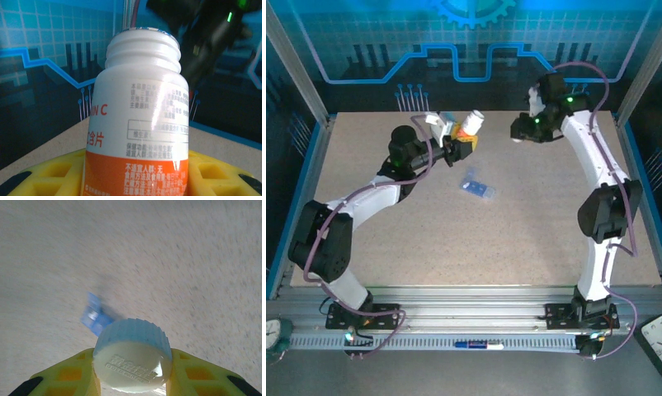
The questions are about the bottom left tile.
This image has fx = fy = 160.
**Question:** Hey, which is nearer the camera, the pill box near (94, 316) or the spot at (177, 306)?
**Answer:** the spot at (177, 306)

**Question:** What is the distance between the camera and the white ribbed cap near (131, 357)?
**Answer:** 75 millimeters

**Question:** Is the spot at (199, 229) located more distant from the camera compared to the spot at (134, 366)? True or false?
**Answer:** true

